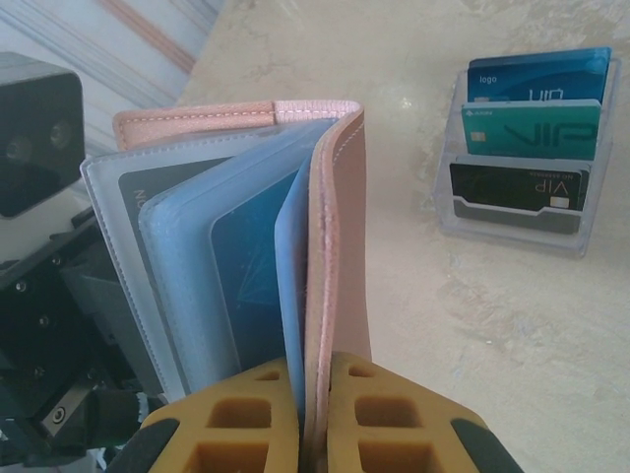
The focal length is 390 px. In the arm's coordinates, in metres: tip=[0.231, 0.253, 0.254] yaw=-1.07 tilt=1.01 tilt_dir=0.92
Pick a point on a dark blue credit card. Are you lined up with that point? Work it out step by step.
Dark blue credit card: pixel (245, 272)
Spot straight below the gripper: (499, 394)
Error right in the image ≈ -0.002 m
Error up in the image ≈ 0.019 m
Image right, in the arm's axes = (cos(yaw), sin(yaw)) = (cos(-1.07), sin(-1.07)) = (0.480, -0.877)
Image up, in the arm's axes = (-sin(yaw), cos(yaw)) = (0.877, 0.480)
Move = error right × image right + error up × image up = -0.002 × (0.480, -0.877) + 0.019 × (0.877, 0.480) = (0.016, 0.011) m
Goal = tip + move = (0.231, 0.253) + (0.016, 0.011) = (0.247, 0.264) m
Length of the move = √(0.016² + 0.011²) = 0.019 m
Lined up (within 0.02 m)? 0.019 < 0.02, so yes
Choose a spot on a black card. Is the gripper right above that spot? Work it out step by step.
Black card: pixel (523, 182)
Spot straight below the gripper: (499, 394)
Error right in the image ≈ 0.048 m
Error up in the image ≈ 0.135 m
Image right, in the arm's axes = (cos(yaw), sin(yaw)) = (cos(-1.07), sin(-1.07)) = (0.480, -0.877)
Image up, in the arm's axes = (-sin(yaw), cos(yaw)) = (0.877, 0.480)
Move = error right × image right + error up × image up = 0.048 × (0.480, -0.877) + 0.135 × (0.877, 0.480) = (0.141, 0.023) m
Goal = tip + move = (0.231, 0.253) + (0.141, 0.023) = (0.372, 0.276) m
Length of the move = √(0.141² + 0.023²) = 0.143 m
Lined up (within 0.02 m)? 0.143 ≥ 0.02, so no
